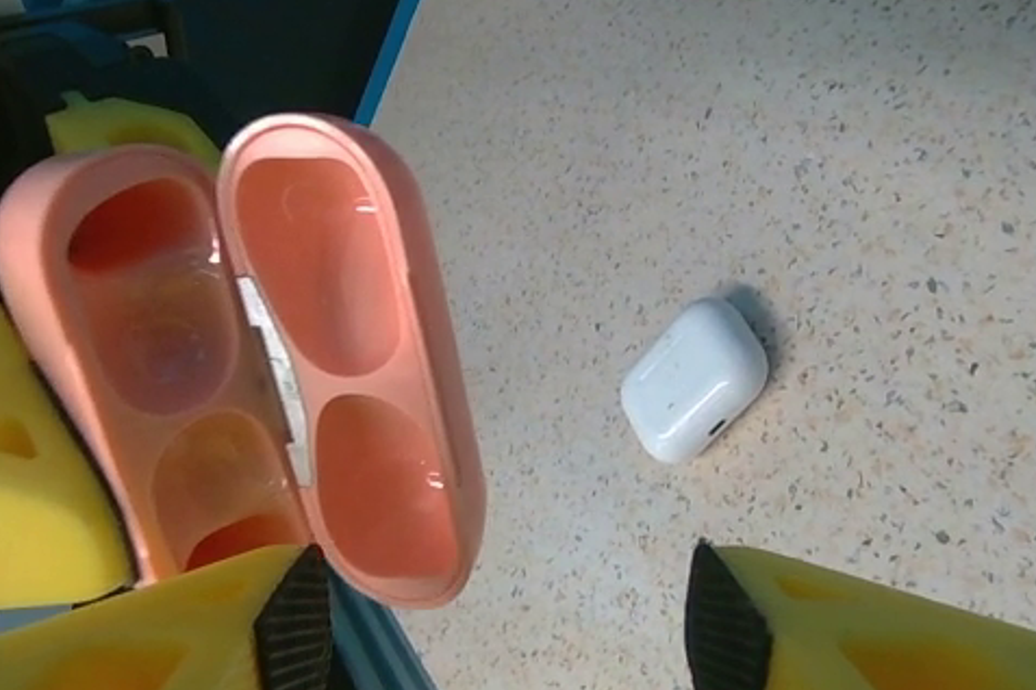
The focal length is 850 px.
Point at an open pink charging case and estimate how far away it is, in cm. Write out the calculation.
Position in the image: (339, 350)
Edges: (72, 416), (452, 340)
Span in pixels = √((452 − 72)² + (416 − 340)²) = 388 px
Real span ≈ 4.2 cm
Depth = focal length × real span ÷ span in pixels = 850 × 4.2 ÷ 388 = 9.2 cm
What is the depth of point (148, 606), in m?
0.073
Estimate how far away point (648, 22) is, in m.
0.423
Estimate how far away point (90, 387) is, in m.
0.091
